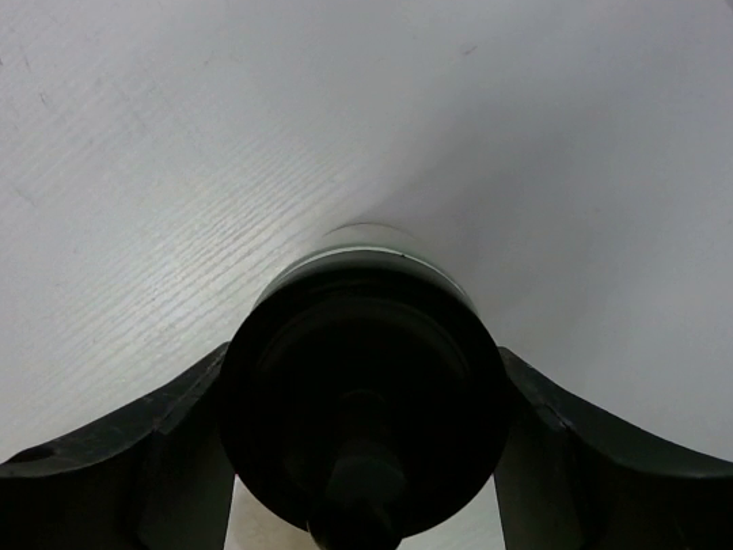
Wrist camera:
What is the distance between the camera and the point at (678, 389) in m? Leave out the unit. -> 0.221
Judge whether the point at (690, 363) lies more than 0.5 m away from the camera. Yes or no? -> No.
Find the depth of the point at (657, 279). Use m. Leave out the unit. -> 0.214
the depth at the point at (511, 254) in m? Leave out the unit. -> 0.212
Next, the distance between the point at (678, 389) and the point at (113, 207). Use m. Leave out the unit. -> 0.241
